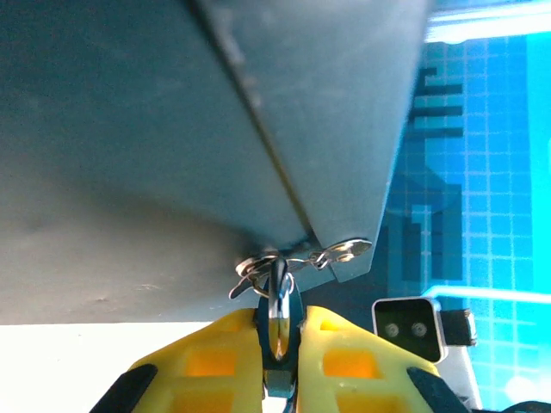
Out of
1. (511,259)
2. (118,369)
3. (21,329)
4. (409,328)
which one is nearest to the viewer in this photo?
(21,329)

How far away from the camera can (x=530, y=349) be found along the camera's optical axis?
1.807 feet

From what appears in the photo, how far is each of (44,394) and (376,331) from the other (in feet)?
0.63

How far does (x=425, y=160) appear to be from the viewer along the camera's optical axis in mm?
635

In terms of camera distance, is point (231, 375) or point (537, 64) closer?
point (231, 375)

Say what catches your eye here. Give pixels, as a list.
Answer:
- box (156,129)

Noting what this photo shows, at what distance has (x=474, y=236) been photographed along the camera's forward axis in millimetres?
595

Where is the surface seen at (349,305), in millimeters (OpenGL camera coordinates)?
(139, -188, -631)

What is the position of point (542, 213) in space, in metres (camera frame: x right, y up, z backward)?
(0.462, -0.013, -0.572)

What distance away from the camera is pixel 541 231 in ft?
1.87

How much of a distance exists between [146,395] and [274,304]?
2.7 cm

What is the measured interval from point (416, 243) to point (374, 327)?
1.429ft

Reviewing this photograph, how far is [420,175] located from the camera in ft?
2.08

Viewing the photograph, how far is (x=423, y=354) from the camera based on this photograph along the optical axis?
21.7cm

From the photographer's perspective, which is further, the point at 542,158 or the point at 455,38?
the point at 455,38

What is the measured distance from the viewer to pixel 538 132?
59.1 centimetres

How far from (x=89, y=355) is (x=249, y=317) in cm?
10.8

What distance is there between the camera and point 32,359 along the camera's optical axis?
12.2 centimetres
